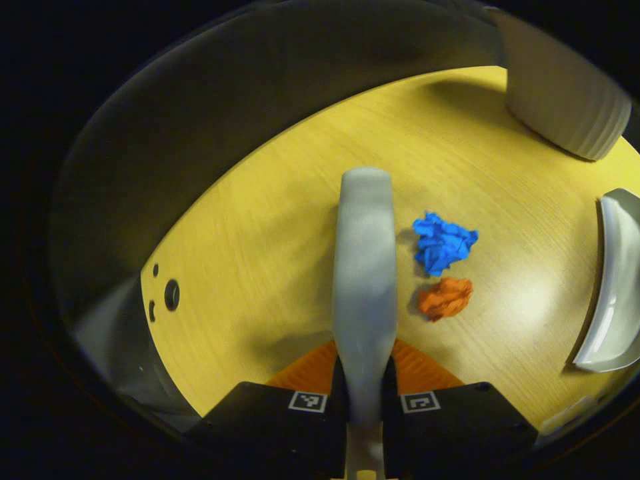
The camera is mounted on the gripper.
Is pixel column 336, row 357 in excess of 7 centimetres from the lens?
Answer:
yes
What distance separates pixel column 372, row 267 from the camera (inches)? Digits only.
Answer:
4.3
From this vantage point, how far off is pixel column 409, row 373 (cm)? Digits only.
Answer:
8.3
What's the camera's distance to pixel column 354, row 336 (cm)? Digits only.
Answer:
9.9
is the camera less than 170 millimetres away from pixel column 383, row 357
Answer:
yes
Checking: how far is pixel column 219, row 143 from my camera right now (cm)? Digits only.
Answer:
21.9
